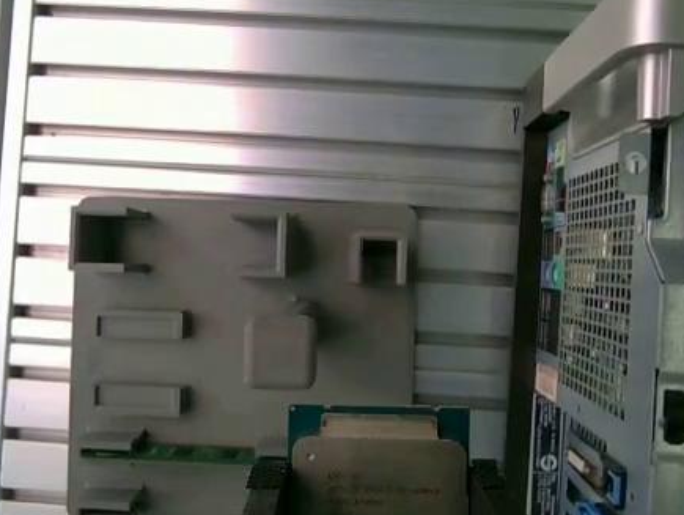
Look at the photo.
Between the point at (x=544, y=435) and the point at (x=417, y=506), the one closer to the camera is the point at (x=417, y=506).
The picture puts the point at (x=147, y=66) at a depth of 0.406 m.
The depth of the point at (x=40, y=392) is 0.407 m.
In this image, the depth of the point at (x=436, y=137) is roughly 0.402 m.
The estimated distance from the point at (x=544, y=435) to the point at (x=35, y=304) is 0.335 m.
The point at (x=35, y=304) is at a depth of 0.409 m.
